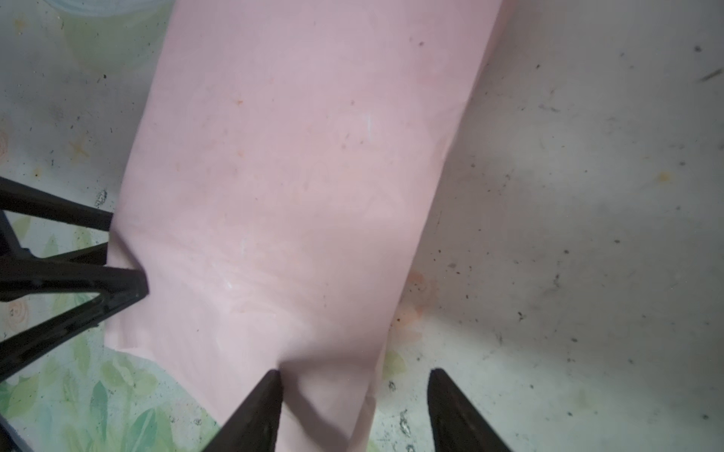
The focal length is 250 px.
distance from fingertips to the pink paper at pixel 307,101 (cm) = 9.8
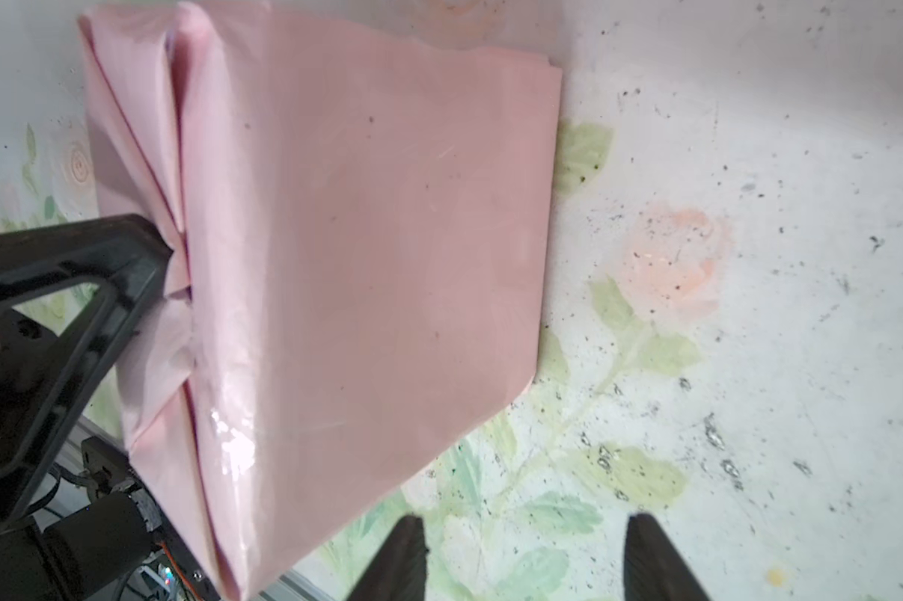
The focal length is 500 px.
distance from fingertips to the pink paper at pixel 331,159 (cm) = 8.9
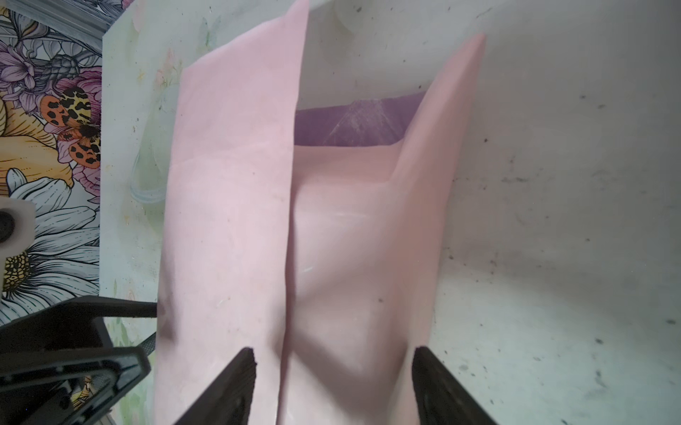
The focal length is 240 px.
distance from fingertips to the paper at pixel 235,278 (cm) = 5.6
